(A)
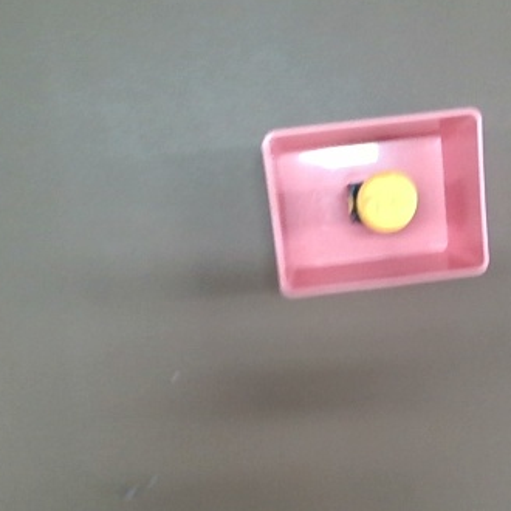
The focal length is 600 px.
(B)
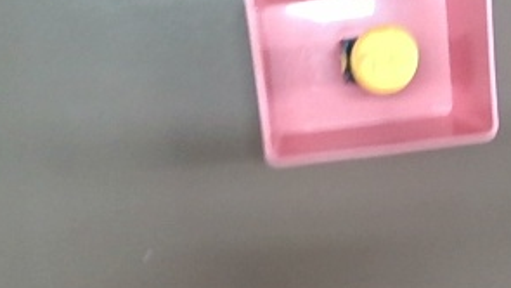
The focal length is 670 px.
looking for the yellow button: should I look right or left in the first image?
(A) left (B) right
B
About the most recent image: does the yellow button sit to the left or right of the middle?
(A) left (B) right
B
